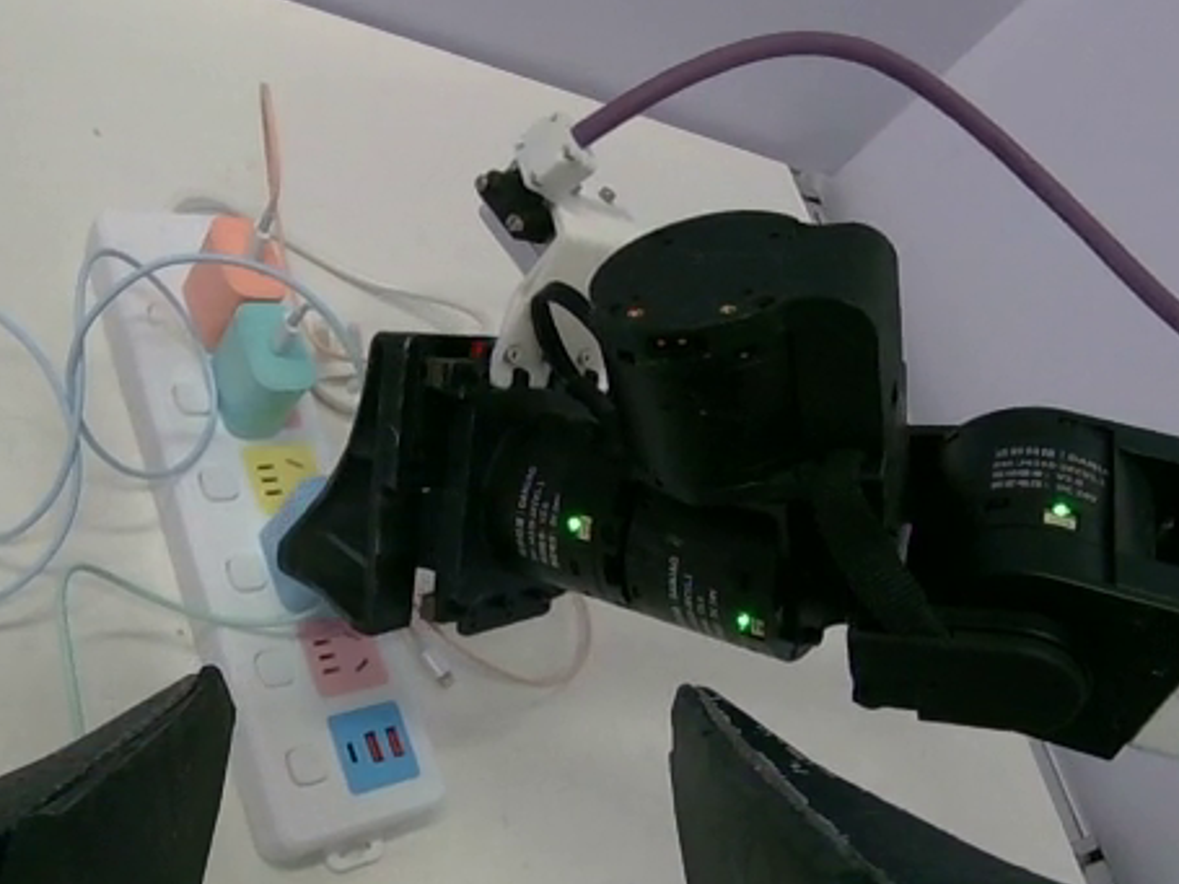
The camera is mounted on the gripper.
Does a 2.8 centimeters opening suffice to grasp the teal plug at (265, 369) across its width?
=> no
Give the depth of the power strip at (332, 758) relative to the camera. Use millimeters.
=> Approximately 411 millimeters.
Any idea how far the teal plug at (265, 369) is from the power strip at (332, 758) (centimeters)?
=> It comes to 16 centimeters.
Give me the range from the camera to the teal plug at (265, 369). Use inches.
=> It's about 17 inches away.
